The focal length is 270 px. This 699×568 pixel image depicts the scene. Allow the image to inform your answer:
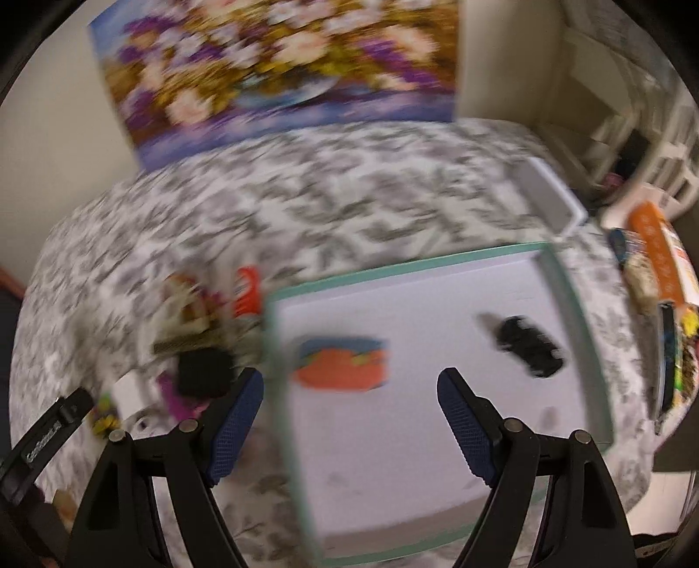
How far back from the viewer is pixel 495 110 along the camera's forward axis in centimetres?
38.8

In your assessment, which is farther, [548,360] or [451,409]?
[548,360]

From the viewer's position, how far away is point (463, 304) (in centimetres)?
23.3

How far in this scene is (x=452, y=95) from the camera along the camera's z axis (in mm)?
318

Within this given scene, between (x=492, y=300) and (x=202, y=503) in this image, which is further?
(x=492, y=300)

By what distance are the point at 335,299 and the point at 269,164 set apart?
234 mm

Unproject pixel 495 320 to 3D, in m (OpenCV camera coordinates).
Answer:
(0.138, 0.019, 0.224)

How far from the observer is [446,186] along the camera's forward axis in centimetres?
29.7

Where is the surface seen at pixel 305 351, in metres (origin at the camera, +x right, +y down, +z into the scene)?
(-0.033, 0.040, 0.205)

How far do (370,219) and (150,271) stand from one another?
28.2 cm

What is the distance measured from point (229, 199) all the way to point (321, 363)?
0.24 m

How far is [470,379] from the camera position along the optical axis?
20.5cm

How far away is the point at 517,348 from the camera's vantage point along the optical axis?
19.8 cm

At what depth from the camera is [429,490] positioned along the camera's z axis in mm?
170

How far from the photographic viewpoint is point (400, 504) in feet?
0.55

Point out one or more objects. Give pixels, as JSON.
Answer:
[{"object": "teal tray", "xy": [581, 314]}]

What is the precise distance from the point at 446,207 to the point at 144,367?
387mm

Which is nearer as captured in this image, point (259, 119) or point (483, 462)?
point (483, 462)
